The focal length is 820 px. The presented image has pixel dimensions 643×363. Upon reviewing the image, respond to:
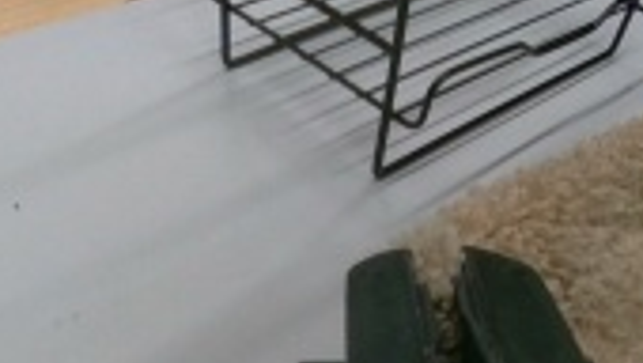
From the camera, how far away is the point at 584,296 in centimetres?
12.9

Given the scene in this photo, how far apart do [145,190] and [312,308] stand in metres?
0.091

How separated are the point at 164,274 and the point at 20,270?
51 millimetres

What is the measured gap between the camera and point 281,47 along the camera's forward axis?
0.440 meters

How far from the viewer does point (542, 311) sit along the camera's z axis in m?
0.089

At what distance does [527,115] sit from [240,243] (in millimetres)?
175

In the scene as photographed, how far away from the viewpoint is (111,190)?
34.0cm

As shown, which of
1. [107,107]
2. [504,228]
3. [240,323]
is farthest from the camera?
[107,107]

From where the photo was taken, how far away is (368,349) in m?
0.083

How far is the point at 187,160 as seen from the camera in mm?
360

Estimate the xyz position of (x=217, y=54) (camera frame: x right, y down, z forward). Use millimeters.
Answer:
(-52, -63, 428)

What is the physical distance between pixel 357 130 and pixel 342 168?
1.20 inches

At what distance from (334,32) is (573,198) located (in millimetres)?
339

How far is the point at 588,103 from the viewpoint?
43.3cm

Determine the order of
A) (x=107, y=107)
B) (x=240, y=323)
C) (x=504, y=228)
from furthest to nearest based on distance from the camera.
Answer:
1. (x=107, y=107)
2. (x=240, y=323)
3. (x=504, y=228)

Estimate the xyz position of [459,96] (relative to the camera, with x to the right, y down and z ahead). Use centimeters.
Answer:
(7.1, -4.3, 42.6)

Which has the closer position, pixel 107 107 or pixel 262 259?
pixel 262 259

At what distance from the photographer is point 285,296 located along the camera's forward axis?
0.998 feet

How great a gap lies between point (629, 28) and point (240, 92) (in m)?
0.254

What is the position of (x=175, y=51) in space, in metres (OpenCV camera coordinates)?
(-0.073, -0.065, 0.427)

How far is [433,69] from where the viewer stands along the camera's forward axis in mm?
442

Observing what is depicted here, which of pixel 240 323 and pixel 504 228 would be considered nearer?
pixel 504 228
